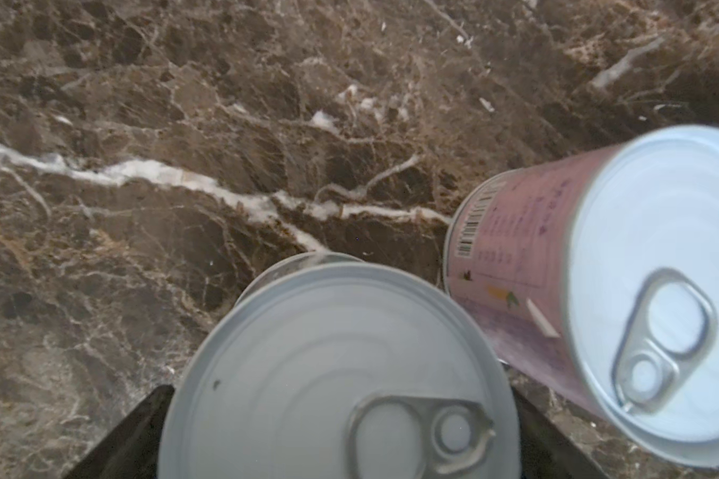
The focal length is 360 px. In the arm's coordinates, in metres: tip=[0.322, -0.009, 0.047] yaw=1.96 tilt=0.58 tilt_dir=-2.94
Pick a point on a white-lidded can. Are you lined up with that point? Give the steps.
White-lidded can: at (323, 382)
Where the gripper would land: (328, 410)
Gap right in the picture ≈ -0.003 m
Gap up in the picture ≈ 0.013 m
Picture right, in the arm's axes = (cos(yaw), sin(yaw)) = (cos(1.96), sin(1.96)) = (-0.379, 0.925)
Picture up, in the arm's axes = (-sin(yaw), cos(yaw)) = (-0.925, -0.379)
Move = gap right × picture right + gap up × picture up = -0.003 × (-0.379, 0.925) + 0.013 × (-0.925, -0.379) = (-0.011, -0.008) m
New position = tip + move = (0.322, -0.009) + (-0.011, -0.008) = (0.311, -0.017) m
Length of the move = √((-0.011)² + (-0.008)²) = 0.014 m
Lined up (within 0.02 m)? 0.014 < 0.02, so yes
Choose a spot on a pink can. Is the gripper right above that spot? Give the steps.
Pink can: at (686, 293)
Where the gripper would land: (328, 410)
Gap right in the picture ≈ 0.085 m
Gap up in the picture ≈ 0.029 m
Picture right, in the arm's axes = (cos(yaw), sin(yaw)) = (cos(1.96), sin(1.96)) = (-0.379, 0.925)
Picture up, in the arm's axes = (-sin(yaw), cos(yaw)) = (-0.925, -0.379)
Move = gap right × picture right + gap up × picture up = 0.085 × (-0.379, 0.925) + 0.029 × (-0.925, -0.379) = (-0.059, 0.068) m
New position = tip + move = (0.322, -0.009) + (-0.059, 0.068) = (0.263, 0.059) m
Length of the move = √((-0.059)² + 0.068²) = 0.090 m
Lined up (within 0.02 m)? 0.090 ≥ 0.02, so no
